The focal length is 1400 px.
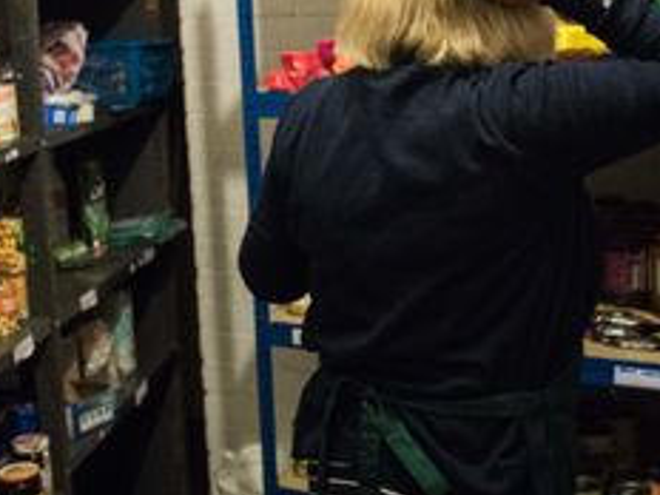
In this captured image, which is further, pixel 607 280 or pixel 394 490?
pixel 607 280

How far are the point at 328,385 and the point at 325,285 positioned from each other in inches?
6.7

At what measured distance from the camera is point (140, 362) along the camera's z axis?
157 inches

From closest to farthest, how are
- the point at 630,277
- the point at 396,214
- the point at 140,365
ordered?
the point at 396,214, the point at 630,277, the point at 140,365

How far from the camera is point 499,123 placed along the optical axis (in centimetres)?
196

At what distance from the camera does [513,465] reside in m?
2.10

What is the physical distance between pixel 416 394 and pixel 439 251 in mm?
240

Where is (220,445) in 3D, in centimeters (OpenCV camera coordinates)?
(-32, 58, 414)

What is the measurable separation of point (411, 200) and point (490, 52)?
0.83 ft

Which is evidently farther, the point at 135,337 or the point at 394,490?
the point at 135,337

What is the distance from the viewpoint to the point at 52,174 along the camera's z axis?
3.63 metres

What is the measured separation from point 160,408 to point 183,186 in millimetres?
672

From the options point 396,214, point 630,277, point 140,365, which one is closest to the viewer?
point 396,214

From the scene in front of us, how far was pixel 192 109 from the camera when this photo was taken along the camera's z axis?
12.9 ft

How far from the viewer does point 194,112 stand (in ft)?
12.9

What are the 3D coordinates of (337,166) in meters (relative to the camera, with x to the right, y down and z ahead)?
(0.01, -0.12, 2.10)

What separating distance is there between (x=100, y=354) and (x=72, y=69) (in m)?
0.73

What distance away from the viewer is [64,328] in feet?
11.8

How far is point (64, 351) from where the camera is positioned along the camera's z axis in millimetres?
3582

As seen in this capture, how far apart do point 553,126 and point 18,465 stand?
1.71m

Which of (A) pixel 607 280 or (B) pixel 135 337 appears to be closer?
(A) pixel 607 280

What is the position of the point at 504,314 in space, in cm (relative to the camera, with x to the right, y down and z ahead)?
(26, 10, 207)

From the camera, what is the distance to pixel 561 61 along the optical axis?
78.8 inches
